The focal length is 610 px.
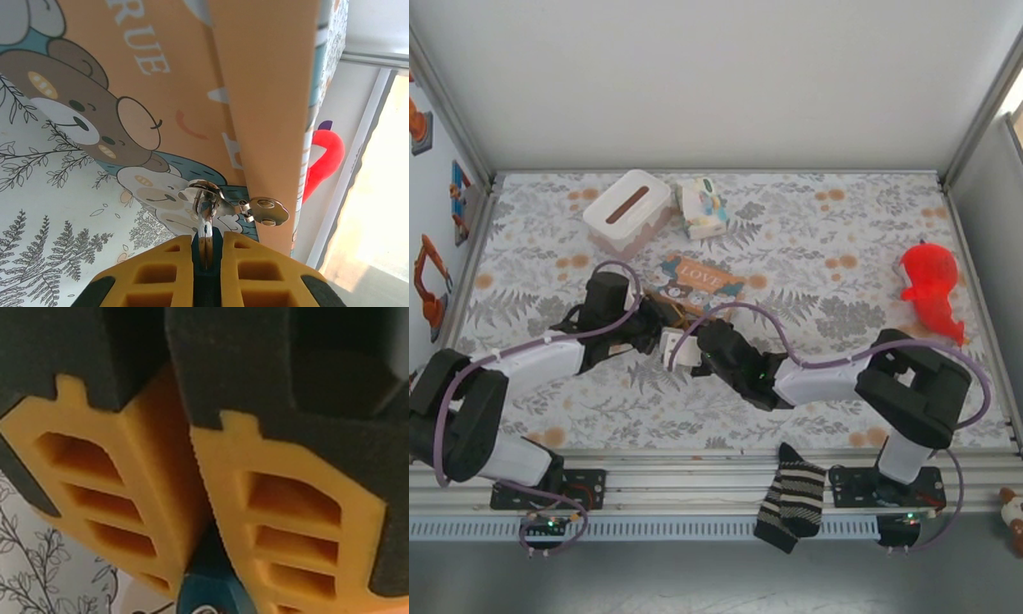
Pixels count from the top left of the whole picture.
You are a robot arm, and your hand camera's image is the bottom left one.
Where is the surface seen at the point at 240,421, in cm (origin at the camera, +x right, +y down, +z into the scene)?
(0.3, -0.4, 5.5)

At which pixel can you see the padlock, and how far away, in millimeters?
(207, 582), 91 millimeters

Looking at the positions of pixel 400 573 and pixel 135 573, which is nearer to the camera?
pixel 400 573

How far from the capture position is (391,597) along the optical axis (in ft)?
0.256

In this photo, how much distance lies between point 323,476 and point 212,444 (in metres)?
0.011

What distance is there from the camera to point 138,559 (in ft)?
0.312

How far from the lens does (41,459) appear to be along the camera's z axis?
0.075 m

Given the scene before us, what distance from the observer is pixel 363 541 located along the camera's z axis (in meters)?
0.067

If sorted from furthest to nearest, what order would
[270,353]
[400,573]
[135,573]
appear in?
[135,573] → [400,573] → [270,353]

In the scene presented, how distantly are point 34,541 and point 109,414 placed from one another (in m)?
0.127

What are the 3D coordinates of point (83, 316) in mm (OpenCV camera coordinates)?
(-11, -13, 54)

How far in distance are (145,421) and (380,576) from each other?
0.112ft

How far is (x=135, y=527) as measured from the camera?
0.085 m

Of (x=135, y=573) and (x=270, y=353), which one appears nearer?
(x=270, y=353)

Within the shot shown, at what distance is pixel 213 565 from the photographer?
9.2cm

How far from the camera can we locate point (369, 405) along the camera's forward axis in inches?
1.87

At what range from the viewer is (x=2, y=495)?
0.571 feet
